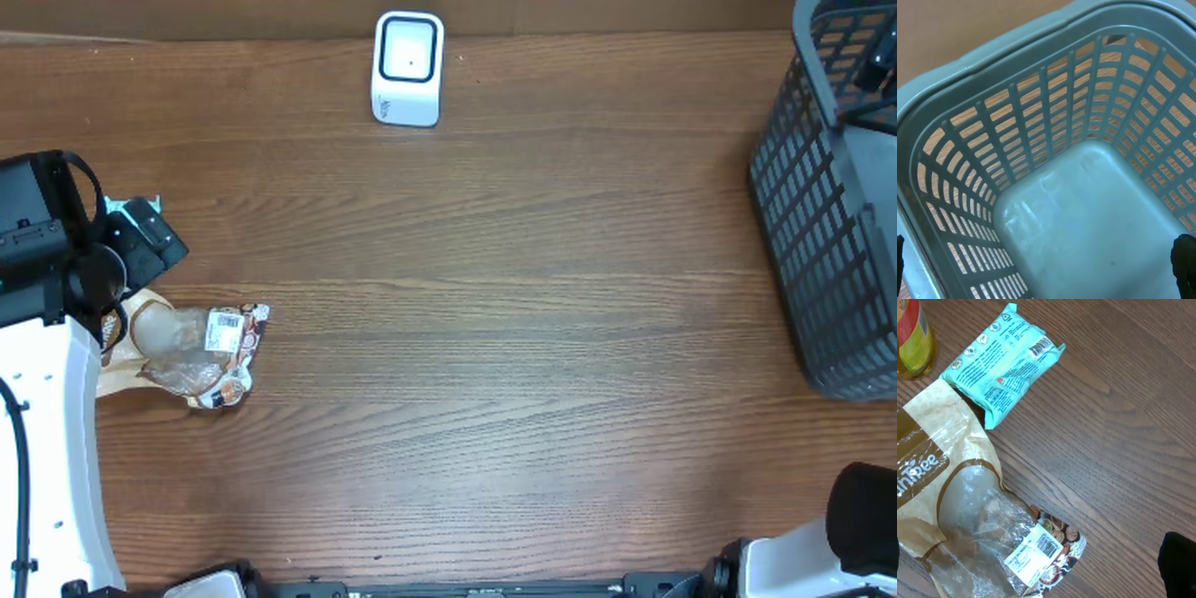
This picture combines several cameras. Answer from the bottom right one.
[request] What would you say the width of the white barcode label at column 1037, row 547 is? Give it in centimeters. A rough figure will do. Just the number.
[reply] 5
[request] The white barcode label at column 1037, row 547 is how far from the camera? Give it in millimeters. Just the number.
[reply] 254
